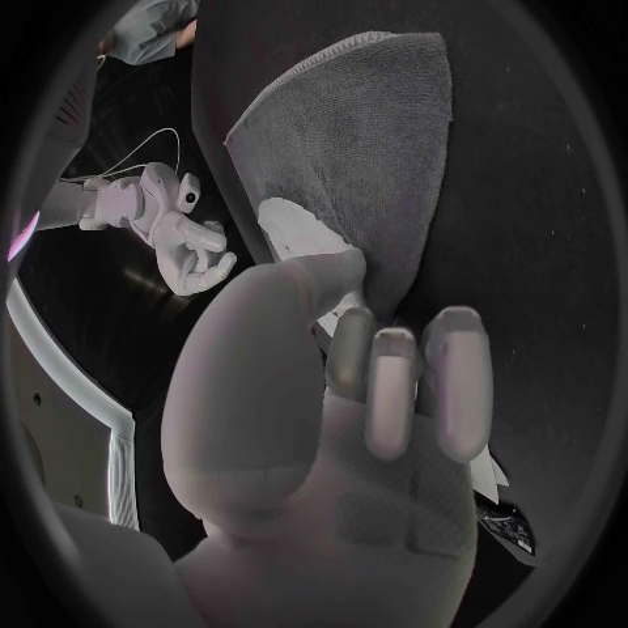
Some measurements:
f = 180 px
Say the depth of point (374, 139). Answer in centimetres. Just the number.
7.0
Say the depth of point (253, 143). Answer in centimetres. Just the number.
16.0
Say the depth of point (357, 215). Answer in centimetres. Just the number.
11.2
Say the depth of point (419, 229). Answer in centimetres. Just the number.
8.0
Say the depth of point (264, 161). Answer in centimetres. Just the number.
16.6
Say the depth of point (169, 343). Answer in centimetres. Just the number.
102.8
